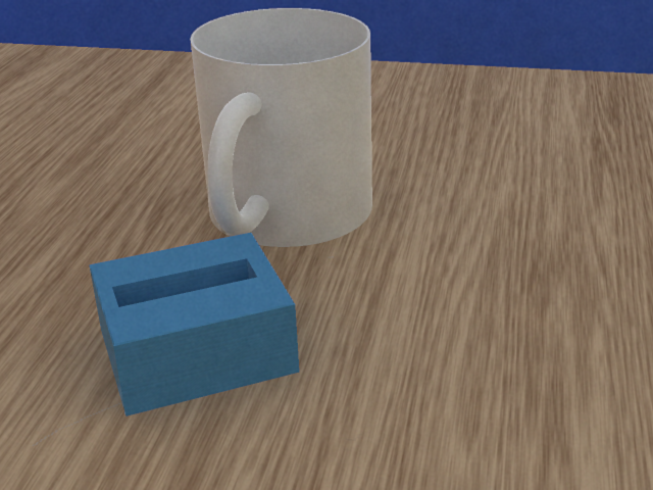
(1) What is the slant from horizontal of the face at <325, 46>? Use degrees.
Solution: ~90°
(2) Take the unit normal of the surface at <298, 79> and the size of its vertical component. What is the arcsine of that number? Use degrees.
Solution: ~0°
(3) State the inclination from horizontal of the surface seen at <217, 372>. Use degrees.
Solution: ~90°
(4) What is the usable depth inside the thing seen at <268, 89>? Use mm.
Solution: ~84 millimetres
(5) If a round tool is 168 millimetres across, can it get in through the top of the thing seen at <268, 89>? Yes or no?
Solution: No
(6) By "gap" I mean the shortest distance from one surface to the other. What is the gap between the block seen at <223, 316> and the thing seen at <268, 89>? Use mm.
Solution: ~8 millimetres
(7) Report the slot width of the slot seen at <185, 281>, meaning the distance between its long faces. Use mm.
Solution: ~15 millimetres
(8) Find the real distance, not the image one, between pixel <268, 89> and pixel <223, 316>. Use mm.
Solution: ~112 millimetres
